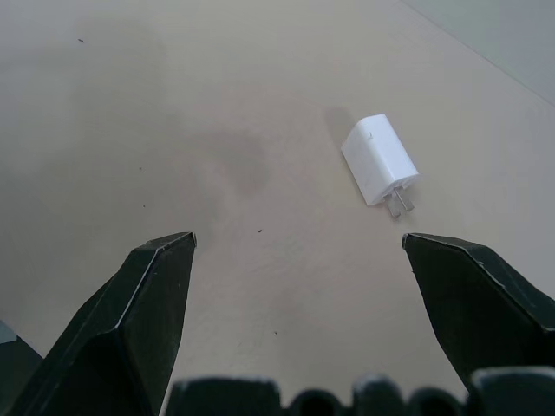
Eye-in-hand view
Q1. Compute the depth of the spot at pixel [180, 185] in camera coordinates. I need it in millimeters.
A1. 207 millimeters or so.

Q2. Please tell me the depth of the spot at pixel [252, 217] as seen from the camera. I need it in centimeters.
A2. 20.9 centimeters, roughly.

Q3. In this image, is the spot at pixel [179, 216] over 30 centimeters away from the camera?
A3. no

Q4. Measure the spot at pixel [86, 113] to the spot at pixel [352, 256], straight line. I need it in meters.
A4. About 0.187 meters apart.

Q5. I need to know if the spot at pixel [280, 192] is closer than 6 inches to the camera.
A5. no

